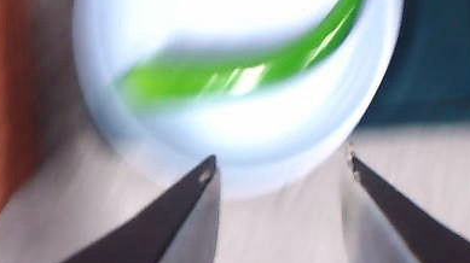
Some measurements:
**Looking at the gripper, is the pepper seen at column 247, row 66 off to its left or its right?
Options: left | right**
left

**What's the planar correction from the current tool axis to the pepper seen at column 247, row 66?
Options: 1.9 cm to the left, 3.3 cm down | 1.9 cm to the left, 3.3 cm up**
1.9 cm to the left, 3.3 cm down

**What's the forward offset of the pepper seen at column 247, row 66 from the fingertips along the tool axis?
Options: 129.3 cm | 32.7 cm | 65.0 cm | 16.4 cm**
16.4 cm

